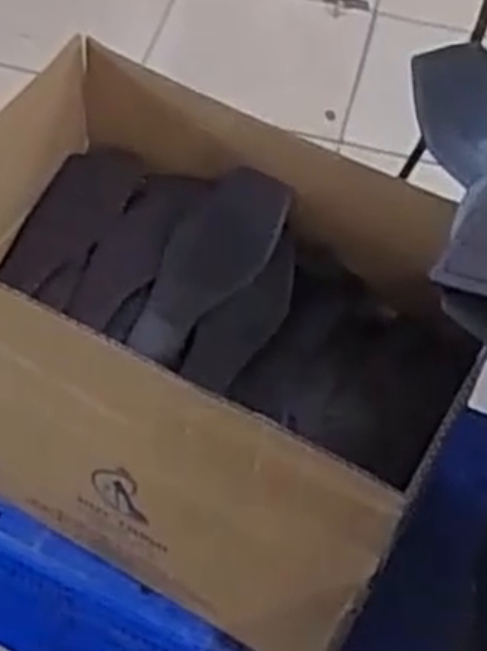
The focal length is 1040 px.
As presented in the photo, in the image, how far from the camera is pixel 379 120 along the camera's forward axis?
206.1 cm

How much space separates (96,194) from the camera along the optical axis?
1.004m

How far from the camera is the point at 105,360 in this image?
2.531ft

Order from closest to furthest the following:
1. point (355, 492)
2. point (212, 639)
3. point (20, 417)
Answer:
1. point (355, 492)
2. point (20, 417)
3. point (212, 639)

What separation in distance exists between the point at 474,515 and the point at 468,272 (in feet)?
2.054

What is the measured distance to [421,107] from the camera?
2.056ft

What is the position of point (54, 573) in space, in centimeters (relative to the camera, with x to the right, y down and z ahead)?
(-19.4, 25.4, 106.0)

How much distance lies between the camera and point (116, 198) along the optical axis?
39.25 inches

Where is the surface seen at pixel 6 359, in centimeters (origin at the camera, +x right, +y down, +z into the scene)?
(-19.6, 2.8, 85.5)

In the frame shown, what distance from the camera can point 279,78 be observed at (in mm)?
2089

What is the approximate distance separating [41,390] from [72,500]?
0.540ft

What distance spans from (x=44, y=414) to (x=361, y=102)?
4.441ft

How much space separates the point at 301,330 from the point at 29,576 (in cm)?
41.4

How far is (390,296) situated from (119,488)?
1.008 feet

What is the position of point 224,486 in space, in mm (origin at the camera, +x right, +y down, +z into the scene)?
(-15, 124, 805)

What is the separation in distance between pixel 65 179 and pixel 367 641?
1.978ft

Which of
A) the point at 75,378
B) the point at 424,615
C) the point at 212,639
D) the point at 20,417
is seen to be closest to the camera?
the point at 75,378

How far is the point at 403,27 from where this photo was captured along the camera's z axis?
6.615 ft

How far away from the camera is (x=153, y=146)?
1.007 metres

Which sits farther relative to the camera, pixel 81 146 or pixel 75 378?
pixel 81 146

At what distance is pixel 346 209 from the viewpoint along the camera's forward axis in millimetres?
944

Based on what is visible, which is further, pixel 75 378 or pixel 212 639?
pixel 212 639

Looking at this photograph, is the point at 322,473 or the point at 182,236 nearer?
the point at 322,473
